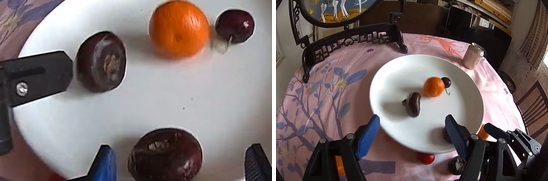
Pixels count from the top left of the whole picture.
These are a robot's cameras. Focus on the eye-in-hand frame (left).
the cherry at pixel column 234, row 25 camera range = 24 centimeters.
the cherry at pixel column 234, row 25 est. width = 3 centimeters.
